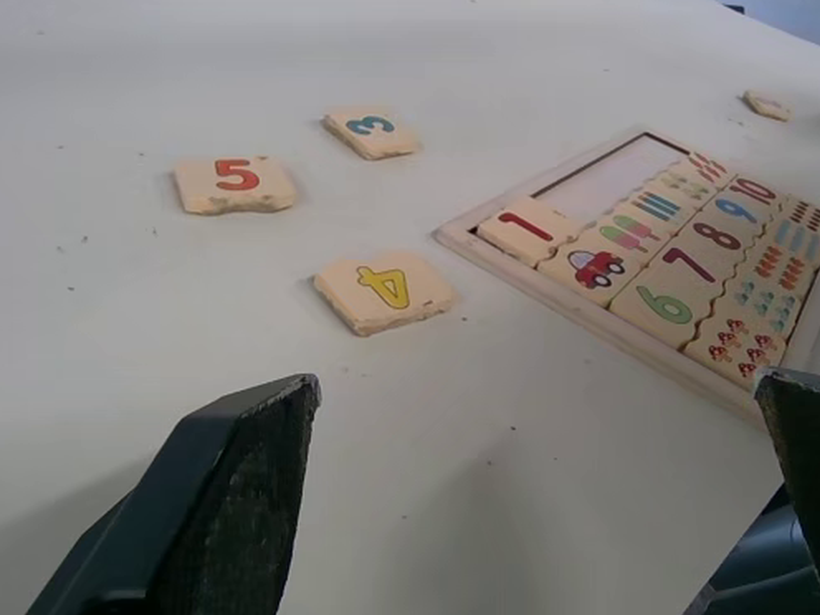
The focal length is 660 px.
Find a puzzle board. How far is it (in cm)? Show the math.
Position in the image: (703, 268)
Edge pixels: (538, 176), (817, 331)
Apparent size = sqrt((817 - 538)^2 + (331 - 176)^2) = 319 px
True size: about 12.9 cm
Distance = focal length * true size / apparent size = 660 * 12.9 / 319 = 26.7 cm
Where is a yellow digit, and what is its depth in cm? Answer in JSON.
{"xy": [387, 283], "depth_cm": 19.7}
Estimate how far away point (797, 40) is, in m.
0.75
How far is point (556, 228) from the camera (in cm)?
24.9
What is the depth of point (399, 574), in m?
0.13
